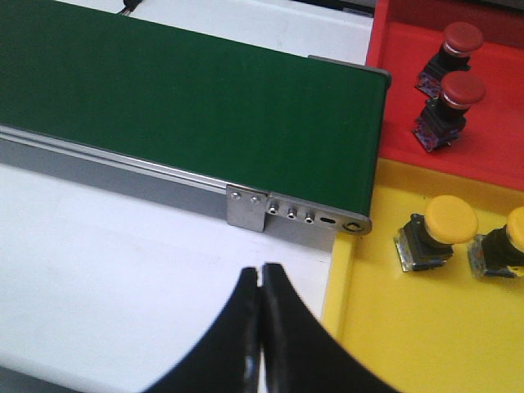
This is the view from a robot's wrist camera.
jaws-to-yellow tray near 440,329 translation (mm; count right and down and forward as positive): 139, 147, 165
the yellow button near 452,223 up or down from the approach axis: down
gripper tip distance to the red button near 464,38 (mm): 370
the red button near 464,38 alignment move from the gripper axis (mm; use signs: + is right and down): 188, -67
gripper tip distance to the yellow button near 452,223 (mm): 215
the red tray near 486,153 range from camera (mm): 407
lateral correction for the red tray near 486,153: right
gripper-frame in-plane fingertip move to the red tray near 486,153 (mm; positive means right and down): 222, 40
